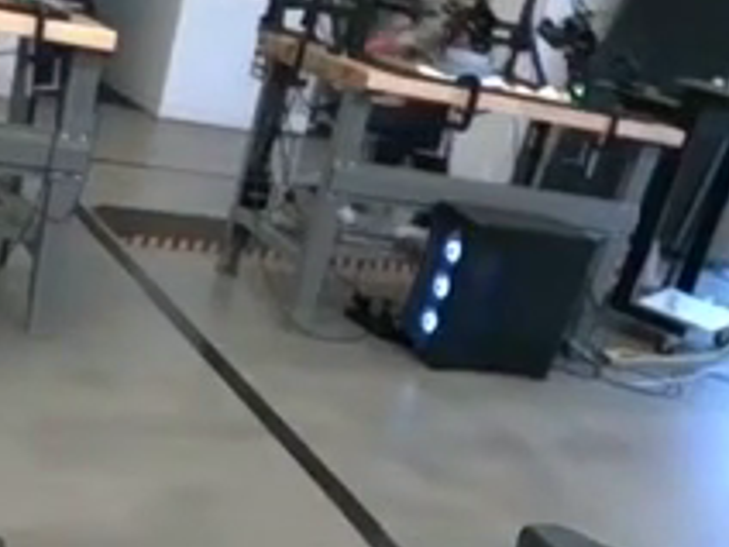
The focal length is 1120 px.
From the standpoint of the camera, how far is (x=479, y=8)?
3.545 metres

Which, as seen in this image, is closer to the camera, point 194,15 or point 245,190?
point 245,190

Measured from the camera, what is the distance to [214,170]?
5175 mm

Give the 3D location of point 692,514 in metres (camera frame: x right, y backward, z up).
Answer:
(0.810, -2.953, -0.614)

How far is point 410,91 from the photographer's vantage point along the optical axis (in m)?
3.219

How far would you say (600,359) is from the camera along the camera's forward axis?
3955 millimetres

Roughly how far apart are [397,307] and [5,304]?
1.275m

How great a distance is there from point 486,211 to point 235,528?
164.4 cm

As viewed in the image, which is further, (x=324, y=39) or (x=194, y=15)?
(x=194, y=15)

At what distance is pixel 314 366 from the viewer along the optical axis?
3257 millimetres

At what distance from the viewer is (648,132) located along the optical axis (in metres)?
3.575

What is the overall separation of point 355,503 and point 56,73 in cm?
131.8

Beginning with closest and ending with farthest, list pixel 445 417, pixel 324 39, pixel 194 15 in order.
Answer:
1. pixel 445 417
2. pixel 324 39
3. pixel 194 15

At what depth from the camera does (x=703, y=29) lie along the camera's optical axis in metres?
3.876

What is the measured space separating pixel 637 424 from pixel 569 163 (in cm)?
93.1

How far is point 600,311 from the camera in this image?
427.3 cm

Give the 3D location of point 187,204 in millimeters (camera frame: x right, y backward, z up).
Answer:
(-734, -4548, 279)

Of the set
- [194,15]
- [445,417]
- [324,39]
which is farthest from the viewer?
[194,15]

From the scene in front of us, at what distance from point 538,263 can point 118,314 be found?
127.8cm

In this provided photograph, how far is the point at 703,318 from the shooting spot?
4.395 m

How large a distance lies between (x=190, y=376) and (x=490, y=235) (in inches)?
41.08

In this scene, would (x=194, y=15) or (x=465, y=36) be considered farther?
(x=194, y=15)

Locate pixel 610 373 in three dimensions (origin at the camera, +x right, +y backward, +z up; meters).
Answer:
(0.811, -3.993, -0.350)
